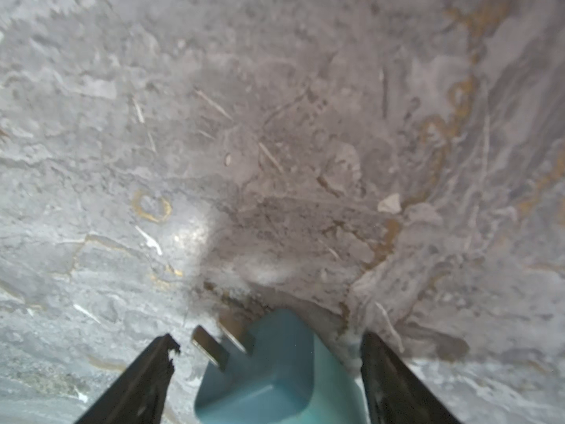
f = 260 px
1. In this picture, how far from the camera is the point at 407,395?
7.0 cm.
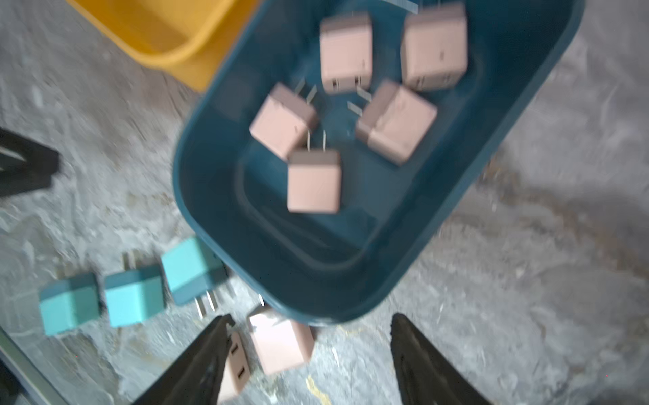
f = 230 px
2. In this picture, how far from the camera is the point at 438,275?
18.0 cm.
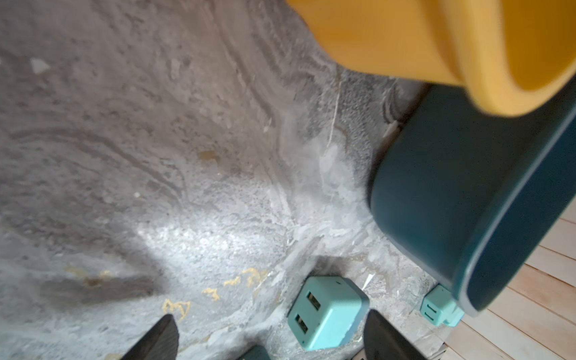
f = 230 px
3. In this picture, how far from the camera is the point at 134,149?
7.4 cm.
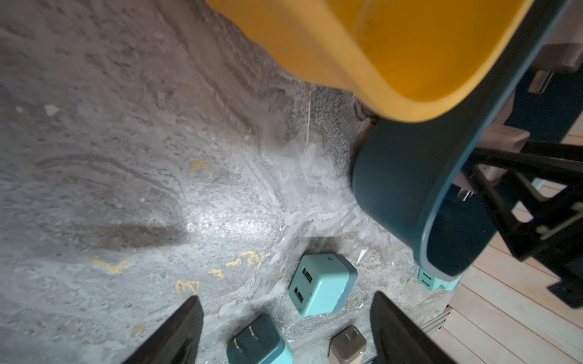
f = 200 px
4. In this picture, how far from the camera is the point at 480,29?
7.6 cm.
